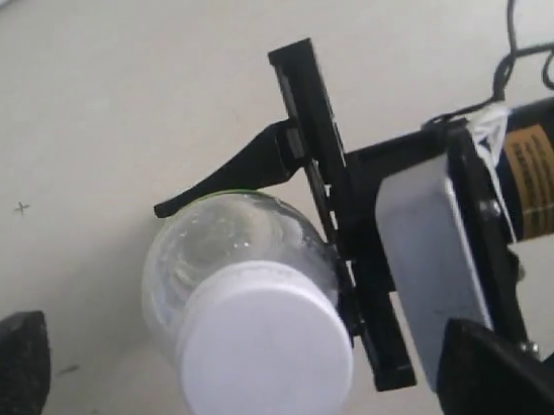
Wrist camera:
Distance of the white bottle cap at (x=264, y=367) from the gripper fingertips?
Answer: around 0.7 in
